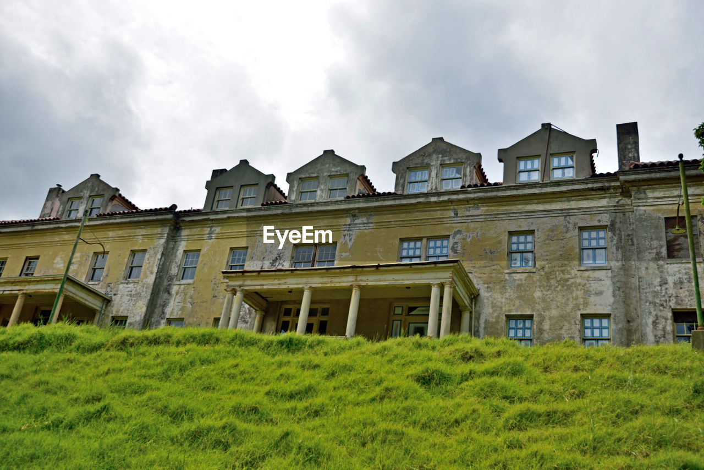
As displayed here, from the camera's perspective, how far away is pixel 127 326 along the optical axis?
27.1 m

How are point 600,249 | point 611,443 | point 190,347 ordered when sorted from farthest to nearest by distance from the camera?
point 600,249 > point 190,347 > point 611,443

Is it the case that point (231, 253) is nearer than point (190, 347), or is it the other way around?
point (190, 347)

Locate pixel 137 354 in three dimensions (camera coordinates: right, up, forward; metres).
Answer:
(-6.11, -3.39, 17.70)

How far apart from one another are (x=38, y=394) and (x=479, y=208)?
642 inches

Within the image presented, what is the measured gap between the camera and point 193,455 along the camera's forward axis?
433 inches

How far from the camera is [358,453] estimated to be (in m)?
11.1

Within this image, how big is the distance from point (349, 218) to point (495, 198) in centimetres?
611

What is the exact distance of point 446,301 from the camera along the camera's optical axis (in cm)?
2025

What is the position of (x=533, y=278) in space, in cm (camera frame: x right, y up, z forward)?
(642, -155, 2205)

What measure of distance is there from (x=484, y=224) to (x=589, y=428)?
1313cm

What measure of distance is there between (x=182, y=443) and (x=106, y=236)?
68.5 ft

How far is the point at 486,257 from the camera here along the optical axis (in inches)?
911

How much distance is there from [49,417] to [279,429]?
4769 mm

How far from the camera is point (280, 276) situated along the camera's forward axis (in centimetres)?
2322

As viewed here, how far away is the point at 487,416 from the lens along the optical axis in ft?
40.0

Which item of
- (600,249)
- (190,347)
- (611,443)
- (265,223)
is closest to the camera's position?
(611,443)

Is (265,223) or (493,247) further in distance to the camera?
(265,223)

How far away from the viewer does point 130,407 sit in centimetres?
1326

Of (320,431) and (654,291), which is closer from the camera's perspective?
(320,431)

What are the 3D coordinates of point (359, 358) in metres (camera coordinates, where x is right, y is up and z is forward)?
(0.21, -3.26, 16.44)

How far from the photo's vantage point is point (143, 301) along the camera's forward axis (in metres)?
27.5

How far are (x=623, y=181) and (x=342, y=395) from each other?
44.5ft
